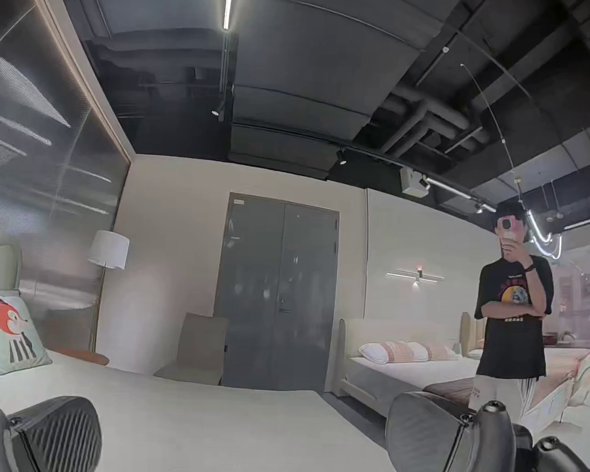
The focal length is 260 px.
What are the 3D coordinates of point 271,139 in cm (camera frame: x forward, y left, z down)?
(280.1, 23.2, -109.2)

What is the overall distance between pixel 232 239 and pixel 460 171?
12.347ft

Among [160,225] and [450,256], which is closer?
[160,225]

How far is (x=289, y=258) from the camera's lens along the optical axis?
10.133 ft

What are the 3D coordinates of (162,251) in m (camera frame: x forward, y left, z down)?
(2.670, 1.512, 0.152)

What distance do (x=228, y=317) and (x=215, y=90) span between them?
2.98 meters

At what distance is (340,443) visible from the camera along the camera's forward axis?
26.64 inches

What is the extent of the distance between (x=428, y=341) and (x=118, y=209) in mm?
4387

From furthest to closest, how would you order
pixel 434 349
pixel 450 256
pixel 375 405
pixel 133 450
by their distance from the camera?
pixel 450 256, pixel 434 349, pixel 375 405, pixel 133 450

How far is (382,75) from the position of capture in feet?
5.94

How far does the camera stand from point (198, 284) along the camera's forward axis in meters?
2.70

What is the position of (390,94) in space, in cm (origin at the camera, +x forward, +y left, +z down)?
(296.4, -129.2, -184.2)

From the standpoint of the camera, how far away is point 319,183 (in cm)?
349.1

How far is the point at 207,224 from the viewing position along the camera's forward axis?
9.556ft

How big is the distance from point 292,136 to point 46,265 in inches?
104.58

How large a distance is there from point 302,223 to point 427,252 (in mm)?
2057

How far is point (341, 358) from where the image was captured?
2792mm

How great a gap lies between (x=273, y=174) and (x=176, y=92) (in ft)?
6.06

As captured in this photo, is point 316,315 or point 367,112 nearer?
point 367,112

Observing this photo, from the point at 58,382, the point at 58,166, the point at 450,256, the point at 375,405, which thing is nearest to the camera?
the point at 58,382

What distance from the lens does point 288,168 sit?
3.32 m

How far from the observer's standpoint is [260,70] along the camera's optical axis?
1865 mm

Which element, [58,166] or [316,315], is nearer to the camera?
[58,166]
